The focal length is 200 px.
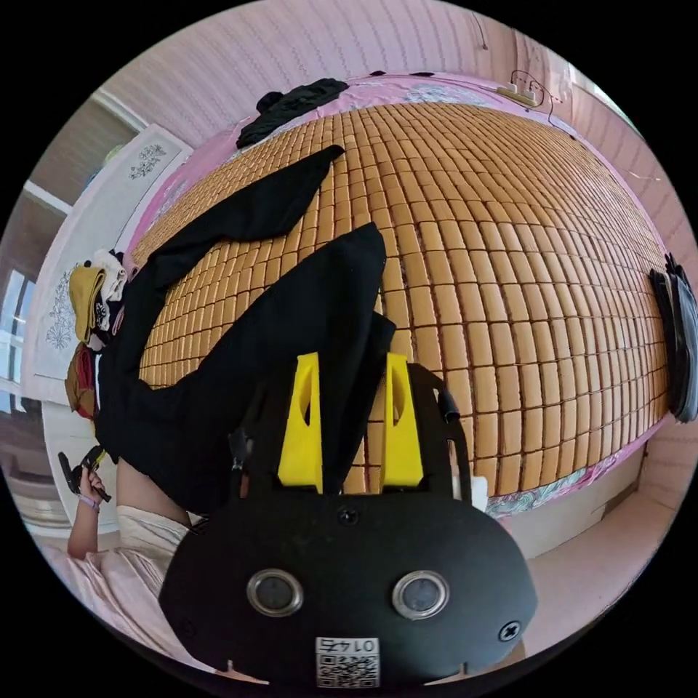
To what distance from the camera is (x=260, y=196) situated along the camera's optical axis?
0.272 m

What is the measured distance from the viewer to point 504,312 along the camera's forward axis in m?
0.154

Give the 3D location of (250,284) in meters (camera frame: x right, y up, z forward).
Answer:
(-0.132, 0.093, 0.242)

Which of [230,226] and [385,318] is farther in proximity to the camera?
[230,226]

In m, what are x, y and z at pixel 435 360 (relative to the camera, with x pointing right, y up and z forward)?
(0.072, -0.005, 0.165)

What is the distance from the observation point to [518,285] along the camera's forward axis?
153mm

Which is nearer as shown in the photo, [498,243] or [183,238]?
[498,243]

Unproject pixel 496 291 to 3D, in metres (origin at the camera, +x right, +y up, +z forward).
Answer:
(0.138, 0.060, 0.159)

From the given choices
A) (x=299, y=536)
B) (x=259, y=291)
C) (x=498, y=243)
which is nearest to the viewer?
(x=299, y=536)

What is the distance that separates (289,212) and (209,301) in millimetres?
178

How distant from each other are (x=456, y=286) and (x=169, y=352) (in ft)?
1.402

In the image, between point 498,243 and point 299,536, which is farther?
point 498,243

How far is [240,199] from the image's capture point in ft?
0.935

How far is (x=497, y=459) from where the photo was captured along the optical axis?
5.32 inches

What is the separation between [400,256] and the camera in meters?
0.190

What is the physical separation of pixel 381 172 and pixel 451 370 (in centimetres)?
28.4

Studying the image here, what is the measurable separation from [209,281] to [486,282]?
1.238 feet

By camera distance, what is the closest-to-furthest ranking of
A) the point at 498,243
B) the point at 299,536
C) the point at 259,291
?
the point at 299,536, the point at 498,243, the point at 259,291

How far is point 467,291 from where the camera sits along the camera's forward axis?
0.167m

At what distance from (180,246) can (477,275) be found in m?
0.496

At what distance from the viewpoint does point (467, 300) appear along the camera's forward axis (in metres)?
0.165

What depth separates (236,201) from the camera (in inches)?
11.30
